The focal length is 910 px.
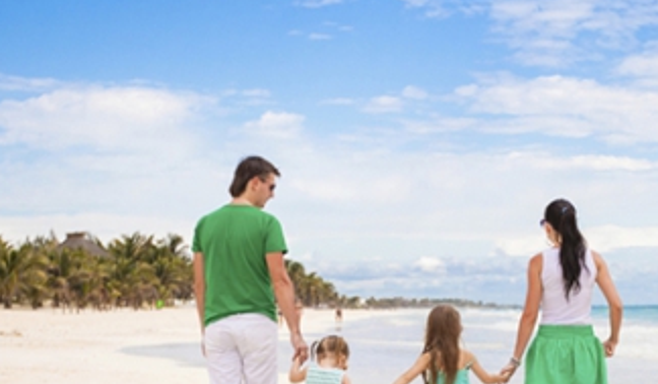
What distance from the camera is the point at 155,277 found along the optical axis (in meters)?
68.3

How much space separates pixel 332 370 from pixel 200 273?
1.05 m

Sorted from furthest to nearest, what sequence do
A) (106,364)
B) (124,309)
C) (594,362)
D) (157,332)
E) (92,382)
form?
1. (124,309)
2. (157,332)
3. (106,364)
4. (92,382)
5. (594,362)

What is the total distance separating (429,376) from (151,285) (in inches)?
2495

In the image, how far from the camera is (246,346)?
549 cm

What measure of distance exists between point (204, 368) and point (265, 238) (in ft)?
35.6

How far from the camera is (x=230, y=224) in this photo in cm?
555

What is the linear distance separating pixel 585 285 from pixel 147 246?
71.2 meters

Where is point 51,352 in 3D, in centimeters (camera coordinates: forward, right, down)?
(1916, -567, 332)

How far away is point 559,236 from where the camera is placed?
539cm

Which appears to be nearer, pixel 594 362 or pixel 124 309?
pixel 594 362

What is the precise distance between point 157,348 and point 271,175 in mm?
17946

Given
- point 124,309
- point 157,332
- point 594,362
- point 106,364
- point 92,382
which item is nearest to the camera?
point 594,362

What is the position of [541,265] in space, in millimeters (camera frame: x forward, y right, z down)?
(5375, 1273, 437)

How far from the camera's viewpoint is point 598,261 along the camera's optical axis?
5.39 m

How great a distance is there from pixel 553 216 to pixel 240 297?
1.94 metres

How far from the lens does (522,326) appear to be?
548 centimetres

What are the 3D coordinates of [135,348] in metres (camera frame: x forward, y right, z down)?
(22.35, -4.66, 3.80)

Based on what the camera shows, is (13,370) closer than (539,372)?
No

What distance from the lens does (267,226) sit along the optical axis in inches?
217

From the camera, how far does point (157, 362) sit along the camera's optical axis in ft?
55.5

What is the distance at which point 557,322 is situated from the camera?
5.34 meters

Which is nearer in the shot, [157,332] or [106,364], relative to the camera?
[106,364]
